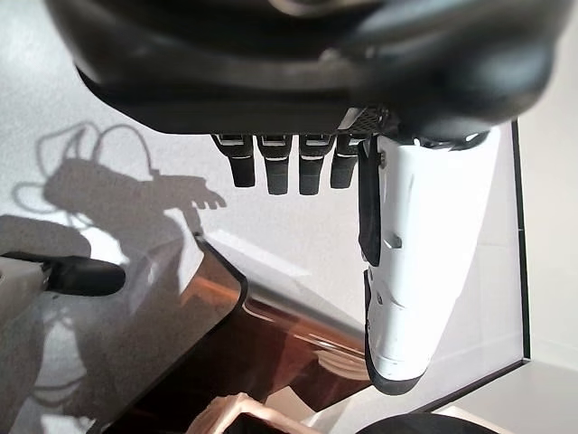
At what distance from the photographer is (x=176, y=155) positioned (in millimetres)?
595

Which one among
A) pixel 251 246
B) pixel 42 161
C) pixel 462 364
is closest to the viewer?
pixel 42 161

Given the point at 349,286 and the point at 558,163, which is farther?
the point at 558,163

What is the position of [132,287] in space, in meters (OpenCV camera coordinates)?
(-0.309, 0.145, 0.546)

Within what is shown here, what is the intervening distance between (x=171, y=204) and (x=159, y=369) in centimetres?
32.4

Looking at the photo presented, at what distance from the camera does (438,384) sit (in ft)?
3.368

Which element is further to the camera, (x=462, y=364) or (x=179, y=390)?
(x=462, y=364)

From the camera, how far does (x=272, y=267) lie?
71.0 cm

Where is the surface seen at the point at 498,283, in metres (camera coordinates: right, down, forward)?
(0.919, 0.326, 1.296)

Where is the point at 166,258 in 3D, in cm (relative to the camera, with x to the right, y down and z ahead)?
(-25.9, 9.4, 57.9)

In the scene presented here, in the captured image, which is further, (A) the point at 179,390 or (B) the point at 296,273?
(B) the point at 296,273

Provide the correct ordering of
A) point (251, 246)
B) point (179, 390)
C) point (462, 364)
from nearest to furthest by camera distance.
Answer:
1. point (179, 390)
2. point (251, 246)
3. point (462, 364)

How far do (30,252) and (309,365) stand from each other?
47.9cm

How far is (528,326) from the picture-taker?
1.440 metres

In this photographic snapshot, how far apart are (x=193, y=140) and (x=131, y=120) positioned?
117 mm

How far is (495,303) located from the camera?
1.274 metres

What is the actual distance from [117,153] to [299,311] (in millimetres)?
456

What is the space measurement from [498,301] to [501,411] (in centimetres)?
46.6

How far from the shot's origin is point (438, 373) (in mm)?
1029

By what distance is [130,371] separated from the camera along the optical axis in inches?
21.29

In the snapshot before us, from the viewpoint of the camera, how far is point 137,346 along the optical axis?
1.798 feet

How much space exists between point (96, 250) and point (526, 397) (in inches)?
59.15

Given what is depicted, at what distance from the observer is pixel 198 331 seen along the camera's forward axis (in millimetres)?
605
